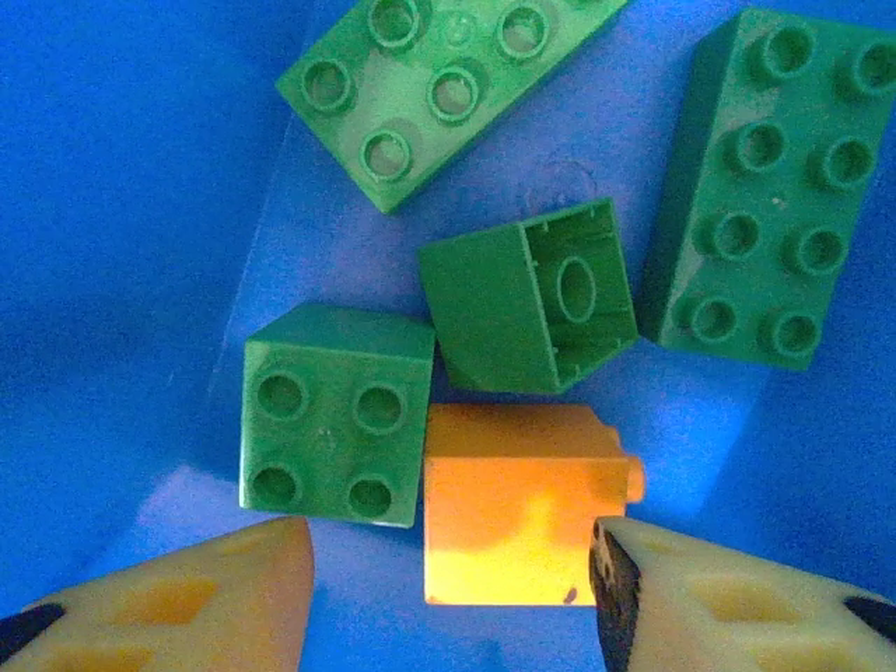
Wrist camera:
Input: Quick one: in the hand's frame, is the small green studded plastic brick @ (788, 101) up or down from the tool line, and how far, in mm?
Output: Up by 67 mm.
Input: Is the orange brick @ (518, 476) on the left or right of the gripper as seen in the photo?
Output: Right.
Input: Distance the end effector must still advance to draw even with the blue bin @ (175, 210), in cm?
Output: 3.1 cm.
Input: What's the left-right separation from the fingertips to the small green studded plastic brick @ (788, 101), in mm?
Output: Right by 62 mm.
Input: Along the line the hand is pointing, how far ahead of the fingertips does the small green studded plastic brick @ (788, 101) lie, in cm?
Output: 4.1 cm.
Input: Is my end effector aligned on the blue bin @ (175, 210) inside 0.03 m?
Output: Nope.
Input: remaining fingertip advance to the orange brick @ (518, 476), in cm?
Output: 1.1 cm.
